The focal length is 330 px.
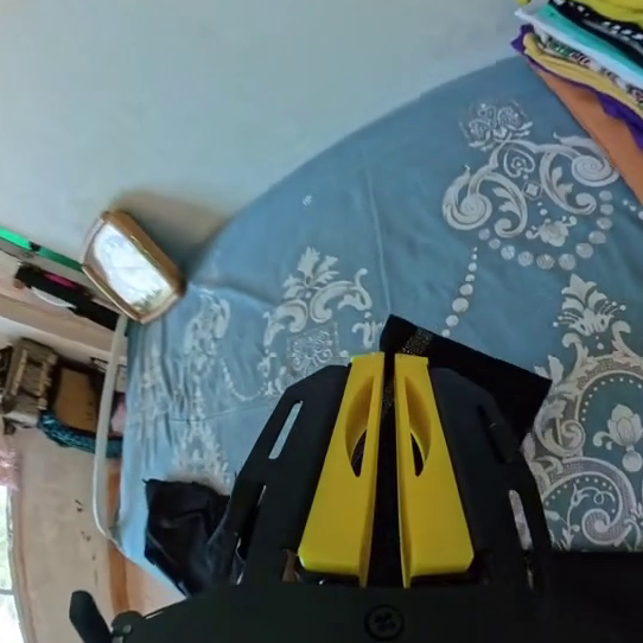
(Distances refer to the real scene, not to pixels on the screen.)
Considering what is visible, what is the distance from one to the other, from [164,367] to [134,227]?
1.616ft

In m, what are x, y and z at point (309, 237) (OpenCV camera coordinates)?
(-0.030, -0.183, 0.732)

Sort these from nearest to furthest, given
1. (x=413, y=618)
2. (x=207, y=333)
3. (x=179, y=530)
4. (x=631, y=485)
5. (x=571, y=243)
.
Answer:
(x=413, y=618)
(x=631, y=485)
(x=571, y=243)
(x=179, y=530)
(x=207, y=333)

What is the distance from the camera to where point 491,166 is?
0.474 metres

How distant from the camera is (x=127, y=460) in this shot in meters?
1.158

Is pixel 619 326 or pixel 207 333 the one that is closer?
pixel 619 326

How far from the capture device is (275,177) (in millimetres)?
942

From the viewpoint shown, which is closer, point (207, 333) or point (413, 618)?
point (413, 618)

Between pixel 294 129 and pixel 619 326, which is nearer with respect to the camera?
pixel 619 326

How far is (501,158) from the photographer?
0.466 m

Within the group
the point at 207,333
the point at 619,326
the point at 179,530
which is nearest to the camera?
the point at 619,326

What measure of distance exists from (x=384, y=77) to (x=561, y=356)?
69.7 cm

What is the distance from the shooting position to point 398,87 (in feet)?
2.182

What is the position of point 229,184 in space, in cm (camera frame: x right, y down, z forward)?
(-28.6, -41.6, 97.6)

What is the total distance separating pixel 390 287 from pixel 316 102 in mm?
530

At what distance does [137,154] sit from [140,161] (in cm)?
2.8

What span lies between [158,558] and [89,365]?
2523mm

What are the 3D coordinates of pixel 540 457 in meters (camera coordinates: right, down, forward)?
(0.234, 0.143, 0.289)

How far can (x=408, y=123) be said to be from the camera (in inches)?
25.74

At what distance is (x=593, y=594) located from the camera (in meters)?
0.177

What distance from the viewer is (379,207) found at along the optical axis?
61.5cm

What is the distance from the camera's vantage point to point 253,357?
2.396 feet

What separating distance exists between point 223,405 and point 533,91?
0.922 meters
